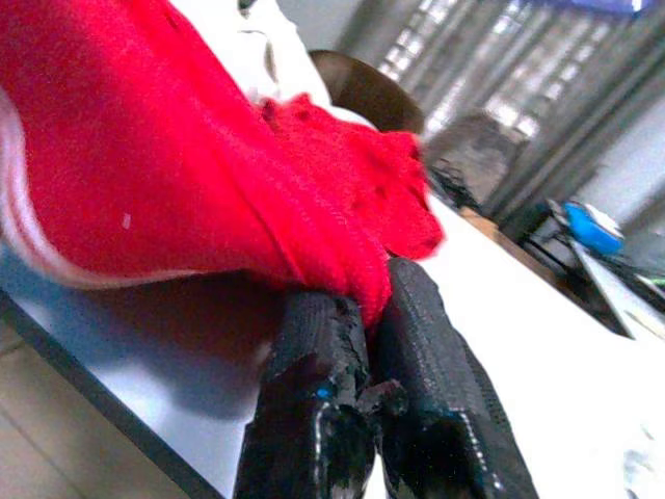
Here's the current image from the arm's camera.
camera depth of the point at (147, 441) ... 19cm
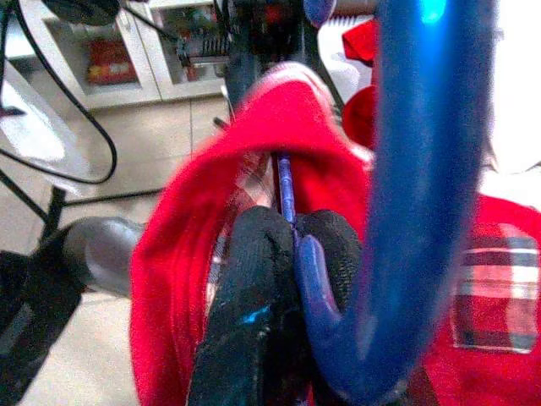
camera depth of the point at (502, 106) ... 32cm
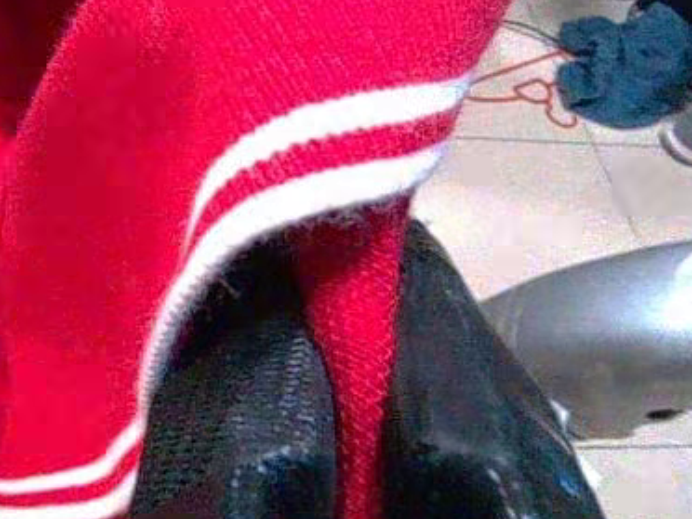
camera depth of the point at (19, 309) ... 11cm
